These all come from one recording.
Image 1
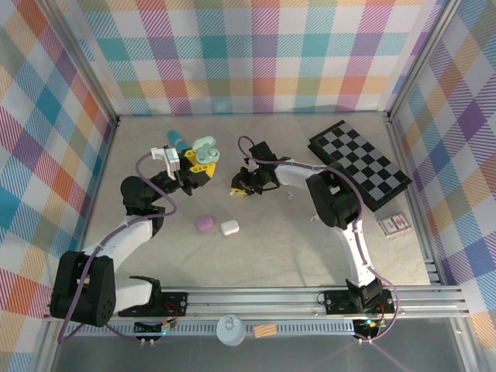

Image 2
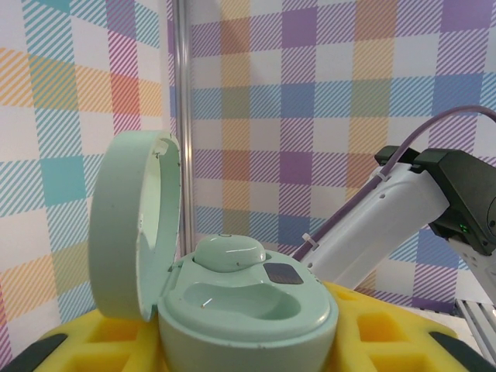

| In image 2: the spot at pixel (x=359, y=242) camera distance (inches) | 11 |
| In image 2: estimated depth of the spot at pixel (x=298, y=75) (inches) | 31 |
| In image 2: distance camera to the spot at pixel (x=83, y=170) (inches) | 24 |
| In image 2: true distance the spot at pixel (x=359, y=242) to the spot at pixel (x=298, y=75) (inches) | 24 |
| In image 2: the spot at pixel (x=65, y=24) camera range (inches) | 22 |
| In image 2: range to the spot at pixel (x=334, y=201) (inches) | 31 |
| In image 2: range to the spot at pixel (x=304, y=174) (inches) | 32 |
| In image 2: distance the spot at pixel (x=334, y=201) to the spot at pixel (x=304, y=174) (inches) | 4 |
